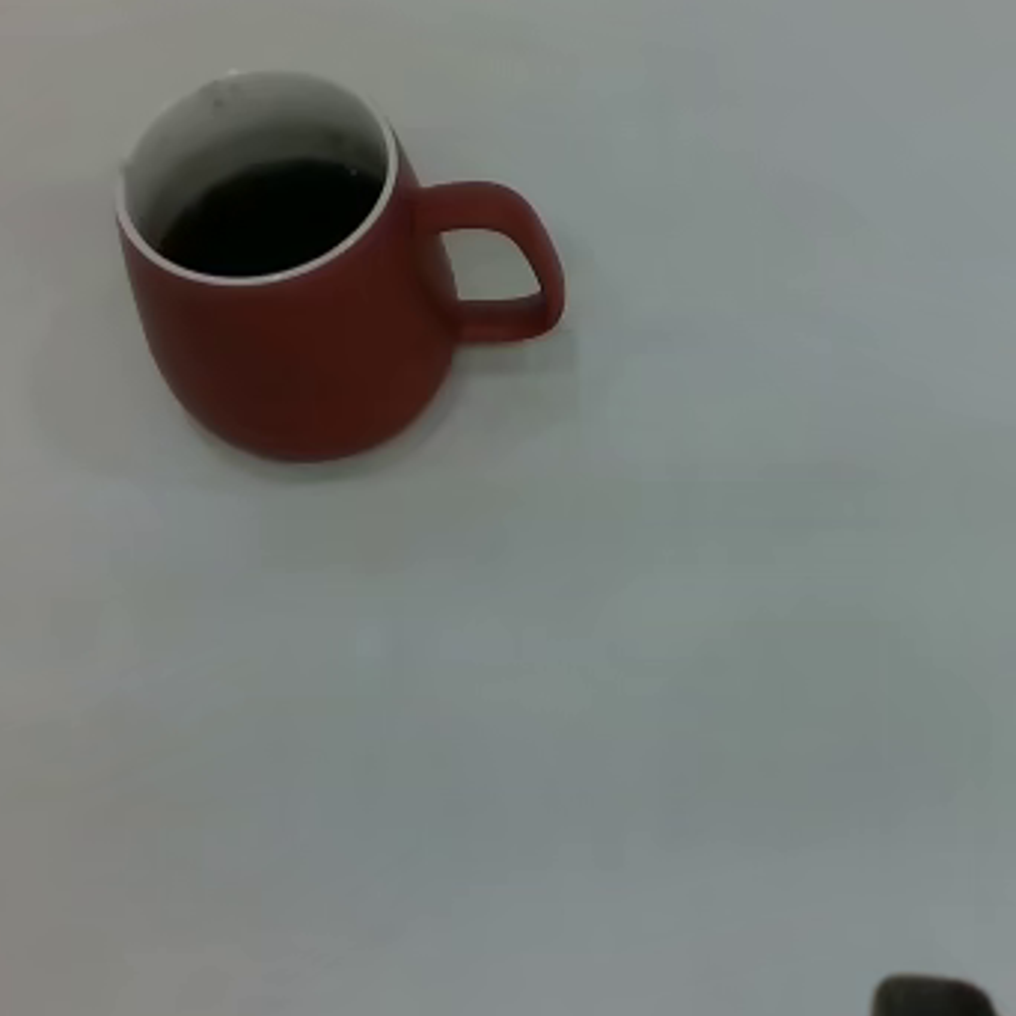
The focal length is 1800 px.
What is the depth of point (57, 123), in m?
0.624
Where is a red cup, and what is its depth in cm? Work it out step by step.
Location: (316, 360)
Edges: (208, 88), (423, 404)
Span in the image = √((423 - 208)² + (404 - 88)²) = 382 px
True span ≈ 10.9 cm
Depth = focal length · true span / span in the image = 1800 · 10.9 / 382 = 51.4 cm
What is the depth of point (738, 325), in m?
0.577
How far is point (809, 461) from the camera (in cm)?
55.2
